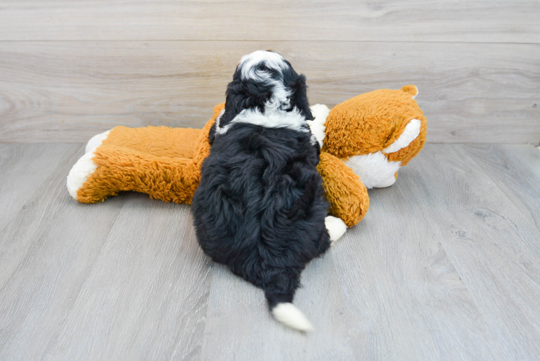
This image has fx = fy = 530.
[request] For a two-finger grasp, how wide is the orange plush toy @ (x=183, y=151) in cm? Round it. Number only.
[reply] 25
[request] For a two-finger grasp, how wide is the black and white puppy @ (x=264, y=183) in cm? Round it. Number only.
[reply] 16
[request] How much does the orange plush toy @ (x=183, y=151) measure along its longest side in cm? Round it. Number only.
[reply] 56
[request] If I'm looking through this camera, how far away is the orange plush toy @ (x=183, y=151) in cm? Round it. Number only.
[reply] 90
